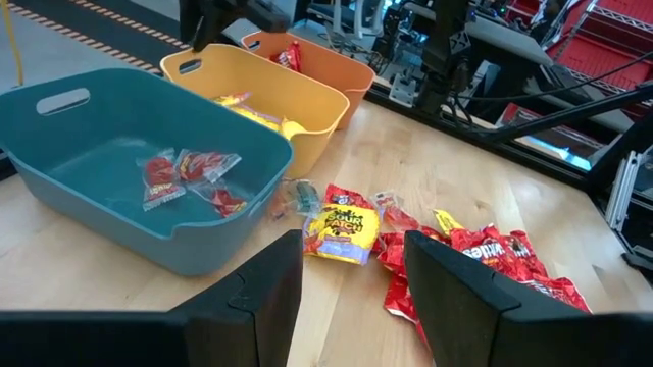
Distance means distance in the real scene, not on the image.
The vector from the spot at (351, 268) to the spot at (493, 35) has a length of 104 cm.
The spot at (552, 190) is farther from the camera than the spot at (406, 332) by 33 cm.
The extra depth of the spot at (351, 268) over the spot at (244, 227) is 7 cm.
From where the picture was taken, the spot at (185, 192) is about 31 cm away.
